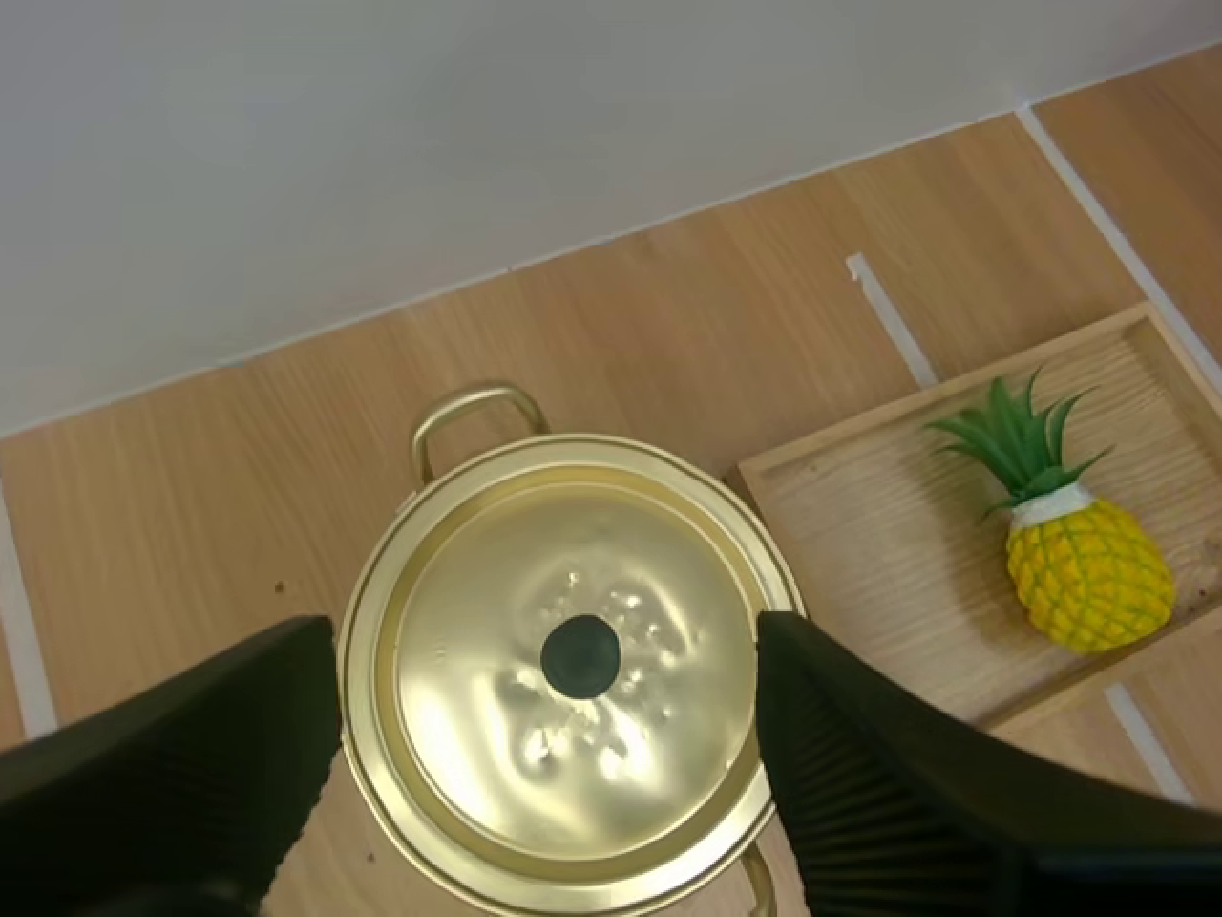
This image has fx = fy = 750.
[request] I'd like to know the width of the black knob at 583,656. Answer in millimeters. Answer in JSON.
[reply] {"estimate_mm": 27}
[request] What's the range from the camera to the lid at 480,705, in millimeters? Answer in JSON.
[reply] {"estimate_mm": 262}
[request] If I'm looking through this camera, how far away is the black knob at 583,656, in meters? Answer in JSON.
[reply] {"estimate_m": 0.255}
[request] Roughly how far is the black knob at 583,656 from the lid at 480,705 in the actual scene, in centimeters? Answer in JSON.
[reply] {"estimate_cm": 4.2}
